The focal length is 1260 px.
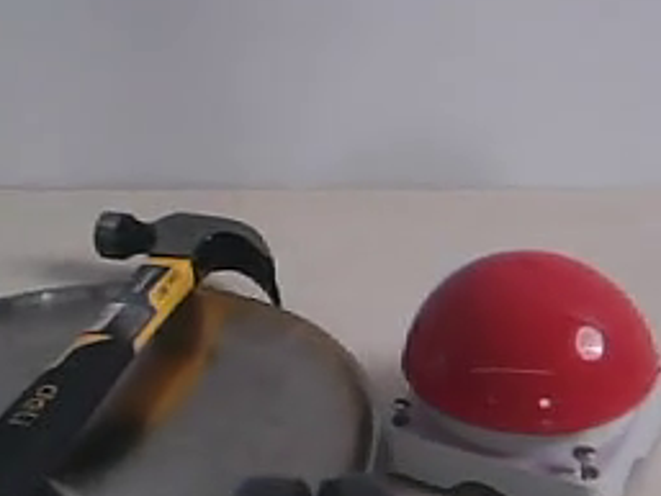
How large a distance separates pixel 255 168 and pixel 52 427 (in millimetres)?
297

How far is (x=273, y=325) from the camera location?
57.1 cm

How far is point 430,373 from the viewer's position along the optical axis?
461mm

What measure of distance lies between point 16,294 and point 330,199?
7.92 inches

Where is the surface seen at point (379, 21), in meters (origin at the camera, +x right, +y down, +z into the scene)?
(0.027, -0.124, 0.691)

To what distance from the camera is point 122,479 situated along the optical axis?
19.61 inches

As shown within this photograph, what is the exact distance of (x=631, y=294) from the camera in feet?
1.980

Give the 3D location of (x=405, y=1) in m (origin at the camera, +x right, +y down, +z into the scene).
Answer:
(0.040, -0.133, 0.682)

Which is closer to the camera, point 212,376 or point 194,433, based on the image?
point 194,433

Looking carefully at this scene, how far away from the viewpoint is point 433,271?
64.2 centimetres

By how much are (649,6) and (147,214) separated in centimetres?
30.1

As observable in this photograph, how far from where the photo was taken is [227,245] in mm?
607

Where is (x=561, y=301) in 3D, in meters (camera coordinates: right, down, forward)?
(0.083, 0.019, 0.456)

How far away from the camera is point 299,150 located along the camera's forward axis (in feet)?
2.430

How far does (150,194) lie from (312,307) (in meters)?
0.188

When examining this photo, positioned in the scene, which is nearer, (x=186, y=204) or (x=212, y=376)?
(x=212, y=376)

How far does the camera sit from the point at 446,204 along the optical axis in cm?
71.6

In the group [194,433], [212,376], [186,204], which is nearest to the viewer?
[194,433]

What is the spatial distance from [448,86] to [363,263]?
0.392 ft

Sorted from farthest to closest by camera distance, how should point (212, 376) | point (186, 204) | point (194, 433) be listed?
1. point (186, 204)
2. point (212, 376)
3. point (194, 433)

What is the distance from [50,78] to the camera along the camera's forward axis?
74.7 centimetres
